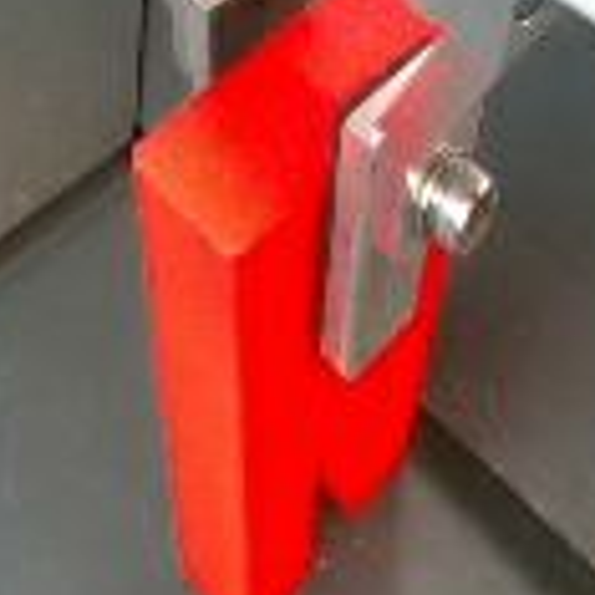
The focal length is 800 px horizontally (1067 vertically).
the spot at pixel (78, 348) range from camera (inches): 9
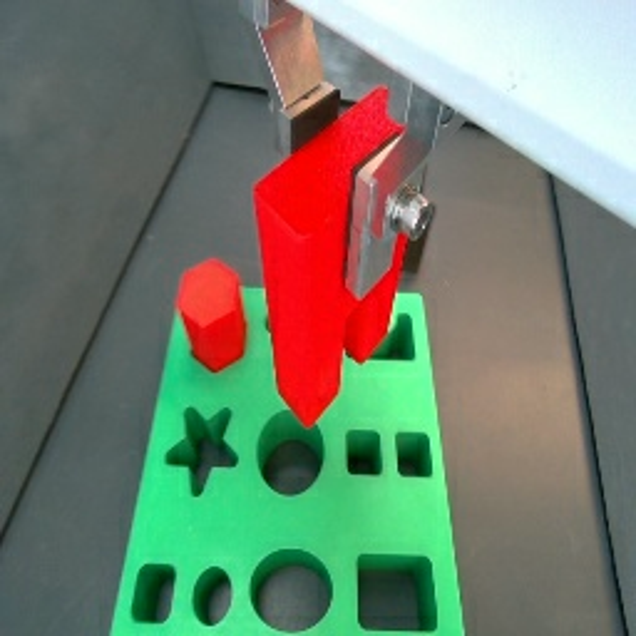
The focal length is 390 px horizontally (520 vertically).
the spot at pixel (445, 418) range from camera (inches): 14
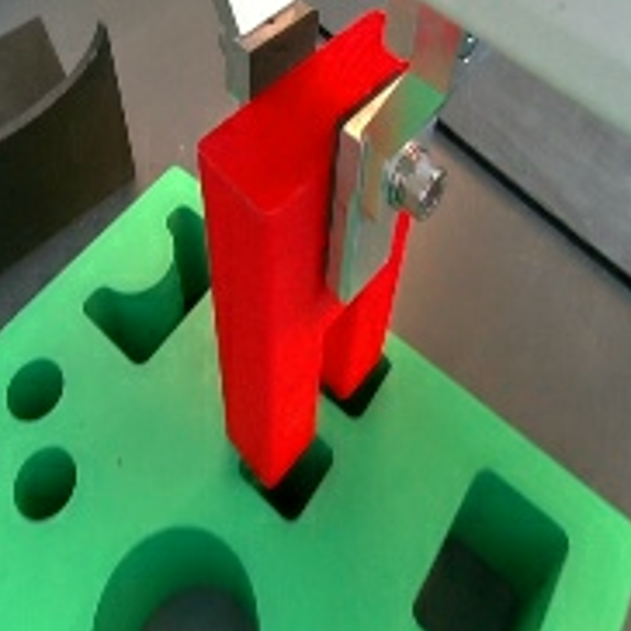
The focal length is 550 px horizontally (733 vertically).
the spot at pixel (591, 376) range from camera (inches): 11
